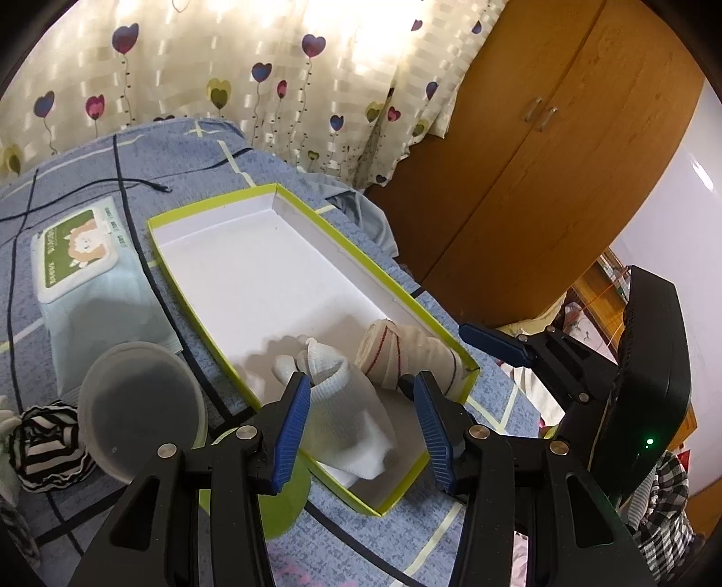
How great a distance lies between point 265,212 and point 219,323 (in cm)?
15.1

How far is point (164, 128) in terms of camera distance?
0.307m

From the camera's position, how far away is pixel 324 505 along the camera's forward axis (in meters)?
0.140

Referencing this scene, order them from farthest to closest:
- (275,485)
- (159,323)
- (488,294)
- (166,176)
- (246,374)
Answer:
1. (488,294)
2. (166,176)
3. (246,374)
4. (159,323)
5. (275,485)

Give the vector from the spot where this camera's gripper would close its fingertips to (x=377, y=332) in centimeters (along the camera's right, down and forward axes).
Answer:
(1.1, -1.8, 5.3)

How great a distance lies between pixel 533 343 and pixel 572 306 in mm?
1141

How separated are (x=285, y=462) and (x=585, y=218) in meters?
0.878

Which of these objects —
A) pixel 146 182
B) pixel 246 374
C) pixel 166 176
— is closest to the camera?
pixel 246 374

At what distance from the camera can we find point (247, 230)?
0.848 ft

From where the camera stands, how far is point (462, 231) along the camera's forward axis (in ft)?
2.821

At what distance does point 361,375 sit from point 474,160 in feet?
2.769

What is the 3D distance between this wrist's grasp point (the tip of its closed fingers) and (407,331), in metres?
0.073

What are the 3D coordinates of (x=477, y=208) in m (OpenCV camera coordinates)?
(0.374, -0.314, 0.794)

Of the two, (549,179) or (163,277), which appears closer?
(163,277)

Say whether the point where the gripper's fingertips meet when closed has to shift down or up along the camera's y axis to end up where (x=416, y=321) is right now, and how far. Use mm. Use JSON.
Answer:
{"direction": "up", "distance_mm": 22}

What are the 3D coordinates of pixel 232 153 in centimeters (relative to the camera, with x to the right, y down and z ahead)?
(-18.0, -21.6, 32.0)

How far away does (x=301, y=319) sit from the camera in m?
0.221

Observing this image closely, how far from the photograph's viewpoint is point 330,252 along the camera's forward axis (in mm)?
270

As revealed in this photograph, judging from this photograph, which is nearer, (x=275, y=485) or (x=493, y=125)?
(x=275, y=485)

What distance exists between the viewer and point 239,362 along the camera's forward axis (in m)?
0.178

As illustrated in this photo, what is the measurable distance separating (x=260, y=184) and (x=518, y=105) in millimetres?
775

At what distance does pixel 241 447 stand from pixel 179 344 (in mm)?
105

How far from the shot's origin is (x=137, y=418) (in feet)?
0.289

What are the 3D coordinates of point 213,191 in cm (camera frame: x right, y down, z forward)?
(-17.5, -13.8, 27.9)

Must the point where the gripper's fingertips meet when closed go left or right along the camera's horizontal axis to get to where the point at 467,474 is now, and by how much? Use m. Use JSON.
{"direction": "right", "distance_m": 0.030}

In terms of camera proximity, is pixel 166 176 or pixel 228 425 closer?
pixel 228 425

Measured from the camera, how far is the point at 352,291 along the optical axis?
0.864 ft
